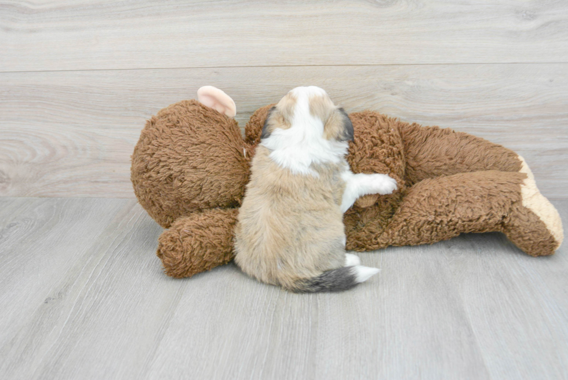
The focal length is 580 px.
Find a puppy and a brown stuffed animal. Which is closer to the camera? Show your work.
Puppy: at (302, 199), depth ≈ 58.8 cm
Brown stuffed animal: at (400, 150), depth ≈ 65.4 cm
Compare the depths: 58.8 < 65.4
Answer: puppy
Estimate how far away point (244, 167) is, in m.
0.66
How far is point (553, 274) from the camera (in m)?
0.60
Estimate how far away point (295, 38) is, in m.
0.68
